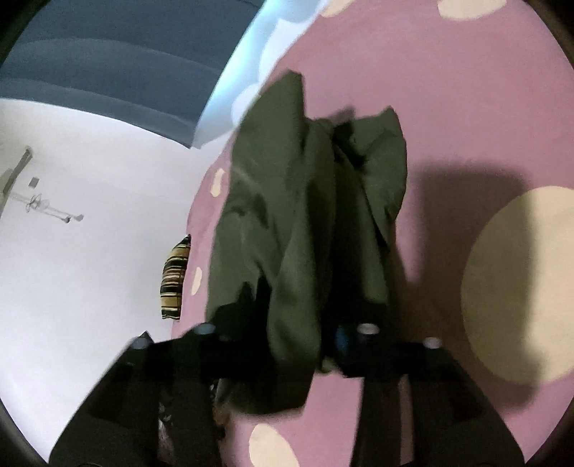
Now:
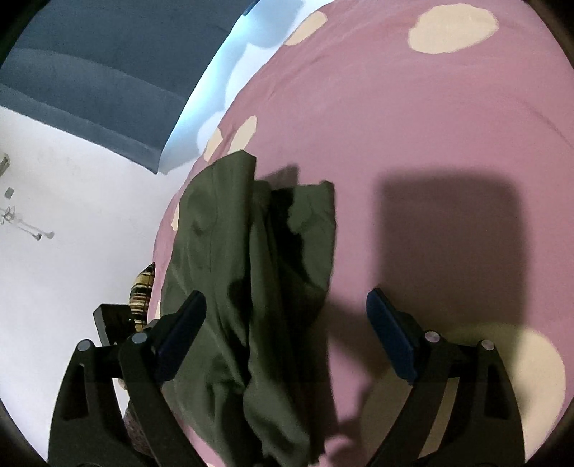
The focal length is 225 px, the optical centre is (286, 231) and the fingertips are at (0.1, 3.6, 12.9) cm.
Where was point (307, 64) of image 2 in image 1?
[349, 29]
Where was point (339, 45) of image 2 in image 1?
[379, 12]
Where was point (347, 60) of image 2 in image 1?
[389, 23]
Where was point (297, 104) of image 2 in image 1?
[345, 59]
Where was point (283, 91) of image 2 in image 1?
[328, 51]
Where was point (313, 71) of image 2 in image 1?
[356, 34]
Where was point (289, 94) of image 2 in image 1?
[335, 53]
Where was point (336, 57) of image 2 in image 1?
[378, 22]
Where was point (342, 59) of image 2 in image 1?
[384, 22]
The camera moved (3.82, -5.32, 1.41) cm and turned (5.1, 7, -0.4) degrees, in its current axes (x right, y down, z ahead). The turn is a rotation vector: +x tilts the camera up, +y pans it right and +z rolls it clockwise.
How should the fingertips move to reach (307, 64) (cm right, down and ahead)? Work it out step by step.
Same point in image 1: (349, 29)
Lens distortion: too large to triangulate
Depth by eye: about 22.5 cm
Right of the camera: about 2.6 cm
Down from the camera: about -21.0 cm
From the fingertips = (right, down, depth) - fingertips = (2.6, -21.0, 22.5) - (0.1, 3.6, 12.9) = (2.5, -24.6, 9.6) cm
Between the fingers? no
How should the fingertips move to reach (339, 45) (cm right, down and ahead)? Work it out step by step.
Same point in image 1: (379, 12)
Lens distortion: too large to triangulate
Depth by eye: about 17.9 cm
Right of the camera: about 5.9 cm
Down from the camera: about -20.6 cm
From the fingertips = (right, down, depth) - fingertips = (5.9, -20.6, 17.9) - (0.1, 3.6, 12.9) = (5.8, -24.2, 5.0) cm
Between the fingers? no
